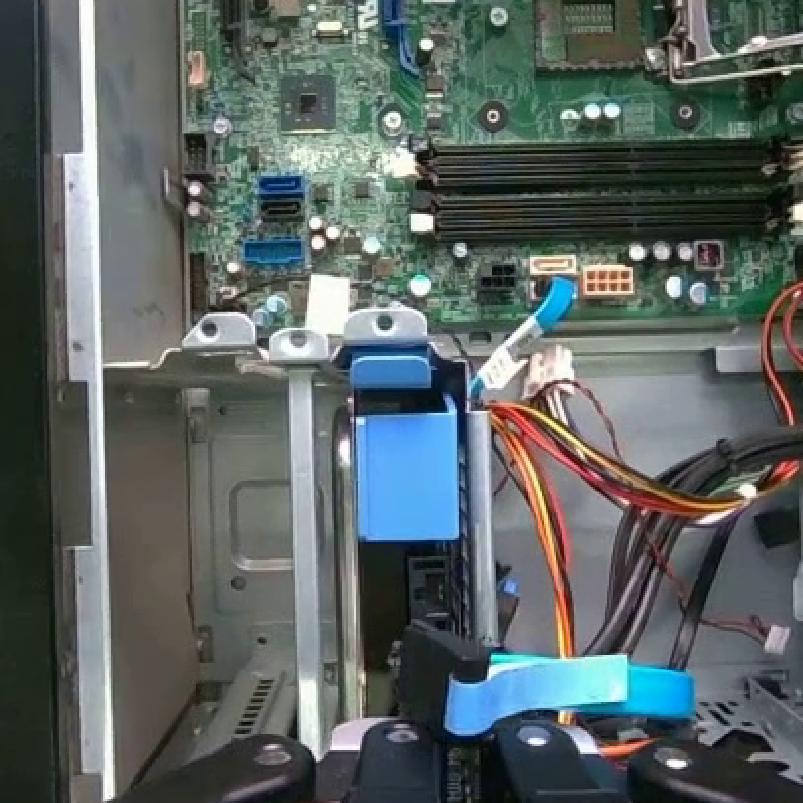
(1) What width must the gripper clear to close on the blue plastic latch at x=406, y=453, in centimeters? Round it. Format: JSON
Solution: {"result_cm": 2}
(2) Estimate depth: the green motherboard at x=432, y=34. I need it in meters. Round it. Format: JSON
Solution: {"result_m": 0.30}
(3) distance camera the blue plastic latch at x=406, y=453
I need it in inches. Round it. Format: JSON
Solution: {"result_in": 6}
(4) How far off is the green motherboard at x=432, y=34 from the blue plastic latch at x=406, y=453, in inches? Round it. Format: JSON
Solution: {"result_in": 8}
